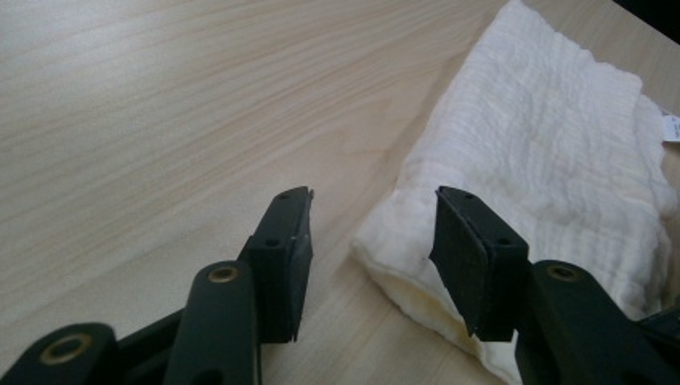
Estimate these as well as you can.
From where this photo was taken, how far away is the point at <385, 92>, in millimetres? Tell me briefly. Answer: The camera sees the point at <385, 92> at a depth of 194 mm.
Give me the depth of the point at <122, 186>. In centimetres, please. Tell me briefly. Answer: Relative to the camera, the point at <122, 186> sits at a depth of 12.3 cm.
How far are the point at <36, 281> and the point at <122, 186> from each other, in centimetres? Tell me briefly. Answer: The distance separating the point at <36, 281> and the point at <122, 186> is roughly 3.8 cm.
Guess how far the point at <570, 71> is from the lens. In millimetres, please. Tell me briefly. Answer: Measured from the camera, the point at <570, 71> is 255 mm away.
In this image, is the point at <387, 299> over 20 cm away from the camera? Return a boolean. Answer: False
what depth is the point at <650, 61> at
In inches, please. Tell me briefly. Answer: From where the picture was taken, the point at <650, 61> is about 13.3 in away.
